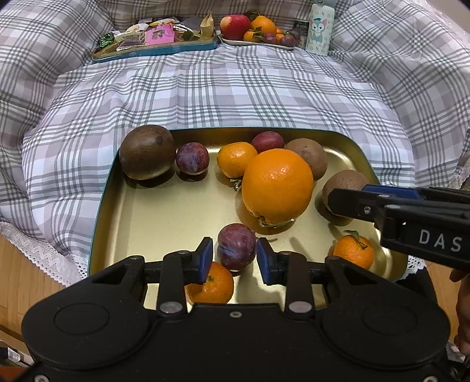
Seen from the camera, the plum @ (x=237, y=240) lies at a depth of 16.9 cm.
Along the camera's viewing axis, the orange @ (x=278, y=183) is 18.2 cm out.
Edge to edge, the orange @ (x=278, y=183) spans 6.9 cm.
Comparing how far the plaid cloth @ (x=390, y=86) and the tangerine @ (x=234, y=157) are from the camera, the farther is the plaid cloth.
